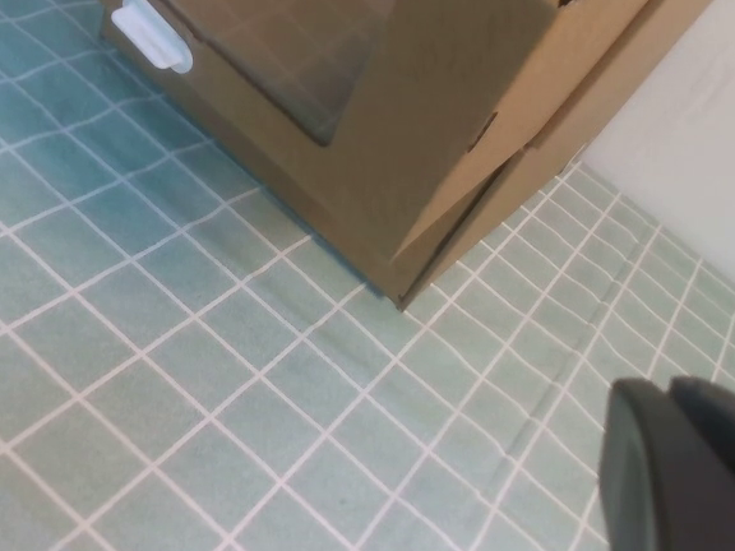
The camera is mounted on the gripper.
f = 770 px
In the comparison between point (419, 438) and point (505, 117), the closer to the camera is point (505, 117).
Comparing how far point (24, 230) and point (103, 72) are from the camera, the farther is point (103, 72).
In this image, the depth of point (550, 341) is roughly 54 centimeters.
